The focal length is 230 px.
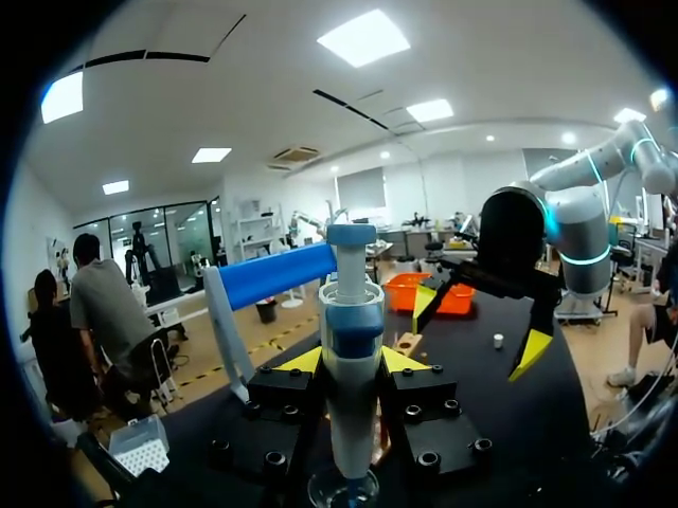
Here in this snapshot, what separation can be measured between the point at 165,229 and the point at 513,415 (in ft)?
20.17

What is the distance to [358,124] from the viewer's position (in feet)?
9.92

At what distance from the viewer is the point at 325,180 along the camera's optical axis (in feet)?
20.76

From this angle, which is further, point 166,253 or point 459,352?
point 166,253

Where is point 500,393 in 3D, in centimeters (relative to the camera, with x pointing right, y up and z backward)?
(26.6, -22.7, -28.4)

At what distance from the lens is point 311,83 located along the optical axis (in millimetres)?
1754

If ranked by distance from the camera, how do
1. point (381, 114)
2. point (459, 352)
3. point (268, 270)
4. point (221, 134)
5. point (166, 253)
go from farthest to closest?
point (166, 253) > point (381, 114) > point (221, 134) > point (459, 352) > point (268, 270)

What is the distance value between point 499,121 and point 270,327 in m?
4.55

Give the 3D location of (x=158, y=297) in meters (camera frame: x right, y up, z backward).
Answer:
(-1.527, -0.262, -1.293)

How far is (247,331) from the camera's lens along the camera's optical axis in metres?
2.38

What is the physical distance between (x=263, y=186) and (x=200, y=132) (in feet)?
8.75

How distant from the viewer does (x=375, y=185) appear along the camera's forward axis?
5779 millimetres

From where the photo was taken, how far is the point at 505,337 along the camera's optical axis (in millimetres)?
444

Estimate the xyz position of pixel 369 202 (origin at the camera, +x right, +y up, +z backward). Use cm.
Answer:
(51.9, 171.3, -600.6)

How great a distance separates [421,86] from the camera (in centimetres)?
191.2

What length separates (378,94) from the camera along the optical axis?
2.13 meters

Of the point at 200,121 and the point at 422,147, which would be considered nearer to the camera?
the point at 200,121

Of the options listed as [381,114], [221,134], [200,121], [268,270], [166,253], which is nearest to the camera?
[268,270]

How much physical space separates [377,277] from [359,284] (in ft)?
10.28

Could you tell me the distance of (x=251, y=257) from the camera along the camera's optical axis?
4482mm

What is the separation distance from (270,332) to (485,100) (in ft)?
13.27

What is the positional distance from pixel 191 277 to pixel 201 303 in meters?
1.68

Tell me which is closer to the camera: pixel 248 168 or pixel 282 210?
pixel 248 168
